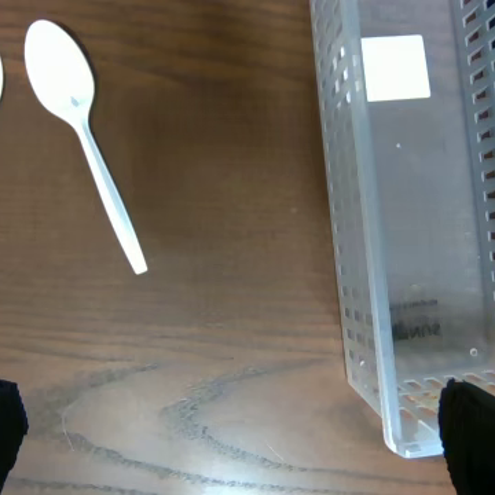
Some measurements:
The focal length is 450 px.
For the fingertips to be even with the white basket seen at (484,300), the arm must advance 0.19 m.
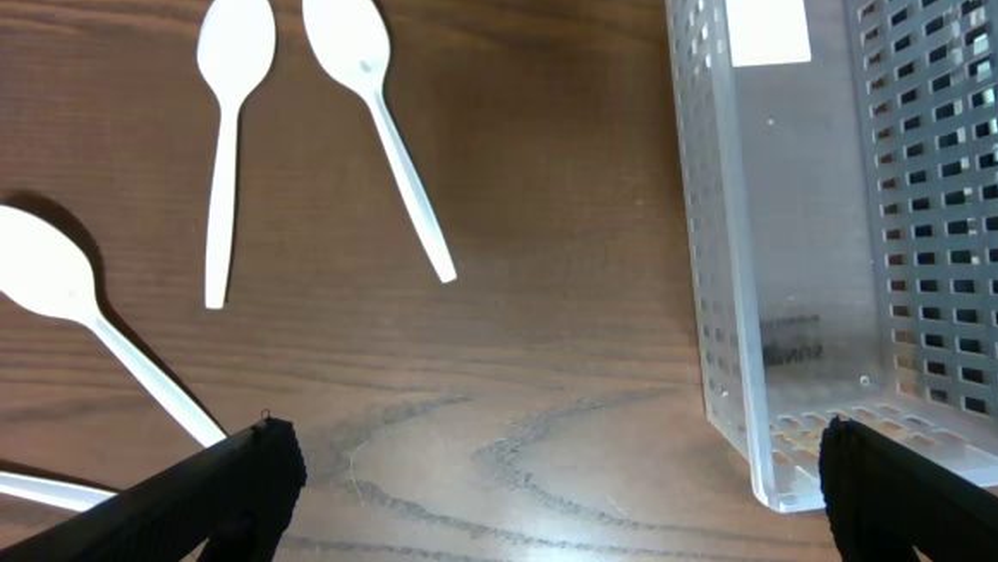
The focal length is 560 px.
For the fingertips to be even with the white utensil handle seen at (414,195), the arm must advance 0.20 m.
